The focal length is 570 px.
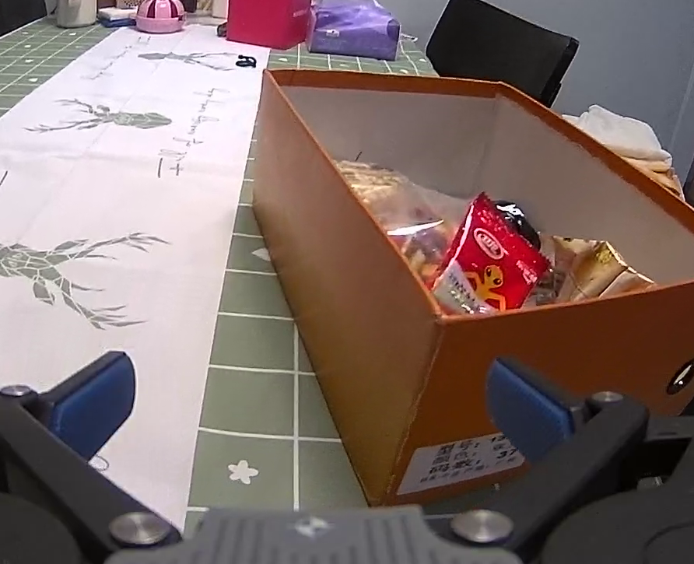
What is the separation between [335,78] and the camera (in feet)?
1.40

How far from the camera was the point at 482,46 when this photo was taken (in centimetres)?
92.8

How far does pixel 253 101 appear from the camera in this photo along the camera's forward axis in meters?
0.68

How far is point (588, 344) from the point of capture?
226 mm

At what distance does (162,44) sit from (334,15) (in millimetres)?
292

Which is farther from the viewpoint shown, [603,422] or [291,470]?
[291,470]

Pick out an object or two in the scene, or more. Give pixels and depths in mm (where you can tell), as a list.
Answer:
- orange box [509,351]
- red packet [490,269]: 320 mm

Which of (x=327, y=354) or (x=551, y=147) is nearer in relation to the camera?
(x=327, y=354)

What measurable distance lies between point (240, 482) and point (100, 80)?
2.051ft

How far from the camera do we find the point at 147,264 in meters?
0.38

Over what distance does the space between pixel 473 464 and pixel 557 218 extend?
237 mm

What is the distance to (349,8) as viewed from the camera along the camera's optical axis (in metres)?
0.91

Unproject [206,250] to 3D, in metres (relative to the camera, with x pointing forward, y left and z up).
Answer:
(0.406, 0.099, 0.022)

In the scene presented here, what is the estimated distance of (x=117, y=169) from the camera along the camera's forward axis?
1.598ft

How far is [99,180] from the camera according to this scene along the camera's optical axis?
46.5 cm

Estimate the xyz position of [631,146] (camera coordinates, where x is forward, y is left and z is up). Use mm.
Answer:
(1062, -580, 260)

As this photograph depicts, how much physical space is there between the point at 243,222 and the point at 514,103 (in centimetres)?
24.3
